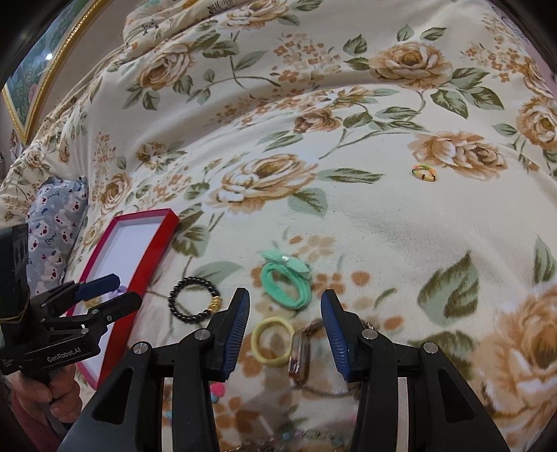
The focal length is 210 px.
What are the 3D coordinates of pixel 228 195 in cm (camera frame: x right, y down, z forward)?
(-7.5, -5.8, 28.5)

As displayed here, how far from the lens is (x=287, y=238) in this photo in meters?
0.205

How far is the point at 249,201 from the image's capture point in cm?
25.9

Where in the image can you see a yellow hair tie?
(272, 342)

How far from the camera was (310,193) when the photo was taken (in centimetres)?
22.9

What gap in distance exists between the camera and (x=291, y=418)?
105mm

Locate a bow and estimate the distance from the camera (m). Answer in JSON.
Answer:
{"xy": [285, 278], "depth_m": 0.179}

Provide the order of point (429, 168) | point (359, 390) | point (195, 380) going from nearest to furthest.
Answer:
point (195, 380) → point (359, 390) → point (429, 168)

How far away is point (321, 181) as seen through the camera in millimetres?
234

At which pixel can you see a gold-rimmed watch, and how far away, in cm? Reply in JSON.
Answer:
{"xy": [301, 351], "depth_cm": 13.5}

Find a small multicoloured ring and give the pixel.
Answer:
(425, 173)

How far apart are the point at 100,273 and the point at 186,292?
0.879 ft

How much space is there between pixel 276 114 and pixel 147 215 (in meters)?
0.315

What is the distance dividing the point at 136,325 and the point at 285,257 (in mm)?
207

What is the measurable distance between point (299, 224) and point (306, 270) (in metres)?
0.059

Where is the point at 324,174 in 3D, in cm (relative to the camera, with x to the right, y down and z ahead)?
(4.9, -7.4, 24.0)

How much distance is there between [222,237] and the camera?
241 millimetres

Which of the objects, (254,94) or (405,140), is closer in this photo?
(405,140)

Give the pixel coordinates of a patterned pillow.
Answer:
(56, 223)

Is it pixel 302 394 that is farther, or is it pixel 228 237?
pixel 228 237

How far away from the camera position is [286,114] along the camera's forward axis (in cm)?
37.1

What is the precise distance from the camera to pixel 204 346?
0.220ft
